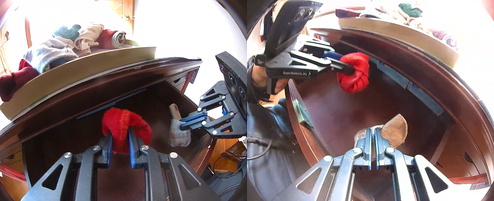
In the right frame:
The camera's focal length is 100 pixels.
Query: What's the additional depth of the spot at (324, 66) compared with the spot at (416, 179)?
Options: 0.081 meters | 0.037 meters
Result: 0.081 meters
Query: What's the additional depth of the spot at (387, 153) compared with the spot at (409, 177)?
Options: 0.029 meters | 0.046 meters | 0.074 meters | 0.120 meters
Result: 0.029 meters
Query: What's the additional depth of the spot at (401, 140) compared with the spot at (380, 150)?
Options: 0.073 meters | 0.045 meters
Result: 0.045 meters
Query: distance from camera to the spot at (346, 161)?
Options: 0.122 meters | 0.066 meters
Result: 0.066 meters
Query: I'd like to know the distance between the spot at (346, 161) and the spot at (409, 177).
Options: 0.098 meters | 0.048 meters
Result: 0.048 meters
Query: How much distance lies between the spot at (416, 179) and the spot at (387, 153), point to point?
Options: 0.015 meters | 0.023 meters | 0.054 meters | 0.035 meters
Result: 0.035 meters
